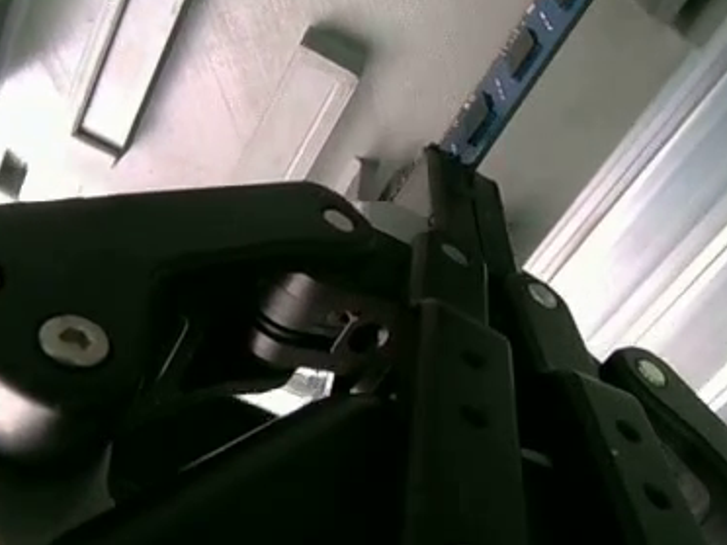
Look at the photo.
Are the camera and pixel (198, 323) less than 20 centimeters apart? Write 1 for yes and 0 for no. 1
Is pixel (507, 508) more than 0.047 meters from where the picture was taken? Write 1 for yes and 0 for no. 1
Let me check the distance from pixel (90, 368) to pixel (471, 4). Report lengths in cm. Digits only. 15
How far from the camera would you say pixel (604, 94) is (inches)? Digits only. 8
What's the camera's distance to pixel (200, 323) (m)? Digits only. 0.10
